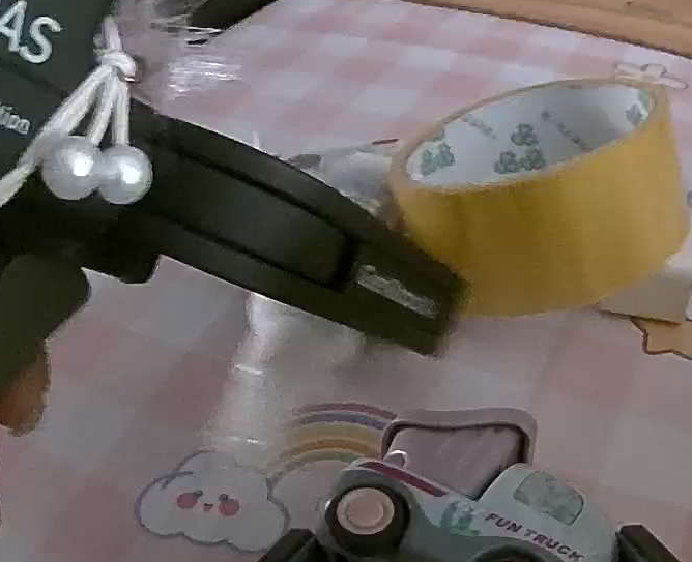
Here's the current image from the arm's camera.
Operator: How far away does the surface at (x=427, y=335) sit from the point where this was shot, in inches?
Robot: 5.8 in
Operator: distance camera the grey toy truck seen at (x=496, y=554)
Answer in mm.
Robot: 112 mm
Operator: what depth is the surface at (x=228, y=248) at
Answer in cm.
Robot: 12.0 cm
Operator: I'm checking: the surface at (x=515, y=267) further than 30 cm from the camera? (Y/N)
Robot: N
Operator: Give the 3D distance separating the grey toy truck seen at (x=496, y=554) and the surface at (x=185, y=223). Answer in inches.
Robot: 2.7 in
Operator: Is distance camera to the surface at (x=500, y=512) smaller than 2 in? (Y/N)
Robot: N
